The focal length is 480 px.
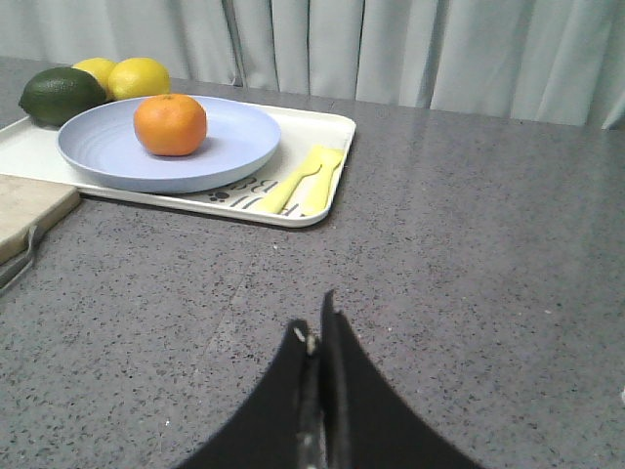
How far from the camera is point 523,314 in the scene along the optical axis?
35.0cm

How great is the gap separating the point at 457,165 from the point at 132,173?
35.5 cm

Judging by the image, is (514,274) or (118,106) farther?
(118,106)

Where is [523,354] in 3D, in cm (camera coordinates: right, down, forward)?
(14.0, 8.6, 31.7)

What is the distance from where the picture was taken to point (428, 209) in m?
0.467

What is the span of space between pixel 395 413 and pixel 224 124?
1.839 feet

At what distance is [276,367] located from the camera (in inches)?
3.51

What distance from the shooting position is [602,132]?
26.21 inches

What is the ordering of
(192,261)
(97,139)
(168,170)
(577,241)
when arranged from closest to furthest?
(192,261), (577,241), (168,170), (97,139)

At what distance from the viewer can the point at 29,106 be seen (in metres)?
0.551

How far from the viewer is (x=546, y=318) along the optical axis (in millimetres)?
347

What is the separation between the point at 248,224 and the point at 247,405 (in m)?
0.352

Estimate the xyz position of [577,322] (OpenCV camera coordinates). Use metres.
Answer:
(0.191, 0.071, 0.345)

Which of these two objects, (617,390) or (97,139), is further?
(97,139)

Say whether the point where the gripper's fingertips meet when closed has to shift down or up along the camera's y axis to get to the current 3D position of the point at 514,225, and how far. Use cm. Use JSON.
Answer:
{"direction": "up", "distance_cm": 3.0}

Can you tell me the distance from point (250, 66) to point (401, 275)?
484mm

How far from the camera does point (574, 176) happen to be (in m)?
0.545

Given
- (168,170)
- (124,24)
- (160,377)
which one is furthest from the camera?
(124,24)

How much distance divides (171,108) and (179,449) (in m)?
0.334

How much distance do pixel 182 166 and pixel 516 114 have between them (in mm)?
484

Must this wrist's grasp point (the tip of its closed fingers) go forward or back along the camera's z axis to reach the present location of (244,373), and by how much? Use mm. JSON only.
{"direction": "forward", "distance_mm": 173}

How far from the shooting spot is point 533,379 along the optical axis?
0.986 feet

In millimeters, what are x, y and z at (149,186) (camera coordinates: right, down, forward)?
(-140, -33, 422)

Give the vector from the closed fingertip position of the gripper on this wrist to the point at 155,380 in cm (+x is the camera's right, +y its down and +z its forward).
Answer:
(-9.3, 6.0, 16.7)

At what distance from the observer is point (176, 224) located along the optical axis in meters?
0.420

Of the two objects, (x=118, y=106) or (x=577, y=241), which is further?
(x=118, y=106)

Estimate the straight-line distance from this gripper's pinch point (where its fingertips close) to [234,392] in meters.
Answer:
0.181
